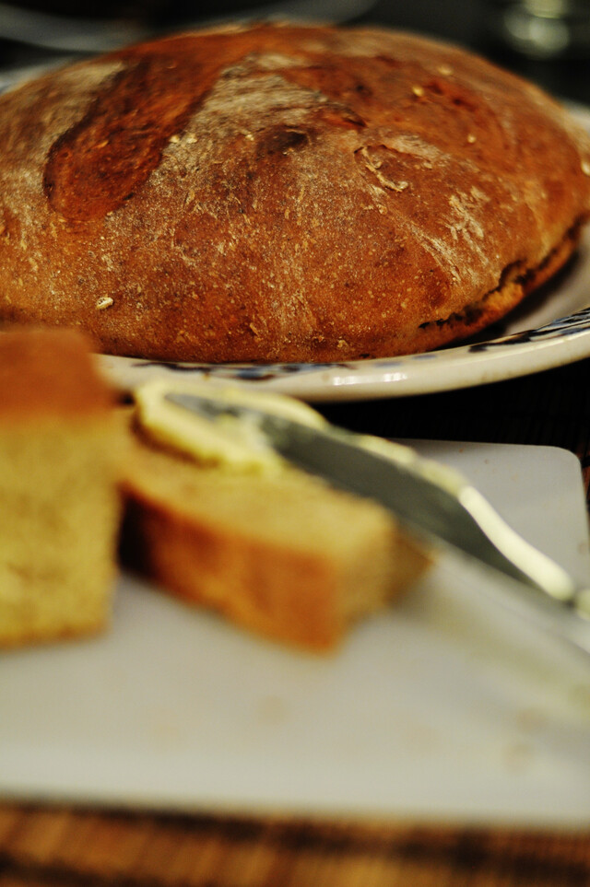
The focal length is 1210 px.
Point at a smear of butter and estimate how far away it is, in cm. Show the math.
Position in the image: (218, 431)
Endpoints: (137, 411), (322, 424)
Span in pixels = √((322 − 137)² + (424 − 411)²) = 185 px
Physical span ≈ 5.5 cm
Distance = focal length × physical span / span in pixels = 1210 × 5.5 / 185 = 36.0 cm
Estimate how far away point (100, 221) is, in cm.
47.3
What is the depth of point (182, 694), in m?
0.305
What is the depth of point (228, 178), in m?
0.470
